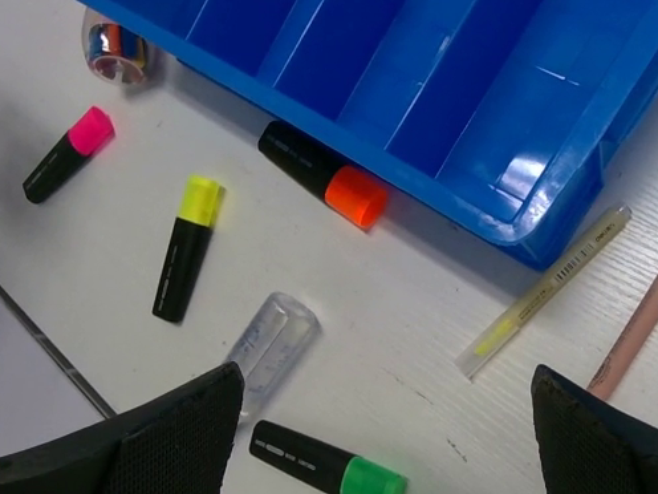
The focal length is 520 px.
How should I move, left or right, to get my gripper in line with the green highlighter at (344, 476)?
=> left
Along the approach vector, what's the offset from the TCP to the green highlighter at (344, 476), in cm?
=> 3.5
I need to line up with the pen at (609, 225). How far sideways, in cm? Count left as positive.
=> -10.6
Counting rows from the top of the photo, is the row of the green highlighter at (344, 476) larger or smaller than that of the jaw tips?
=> Larger
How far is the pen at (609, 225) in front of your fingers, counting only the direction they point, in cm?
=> 11.7
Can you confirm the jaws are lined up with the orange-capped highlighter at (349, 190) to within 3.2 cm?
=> No
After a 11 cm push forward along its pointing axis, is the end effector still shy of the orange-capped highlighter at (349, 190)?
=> Yes
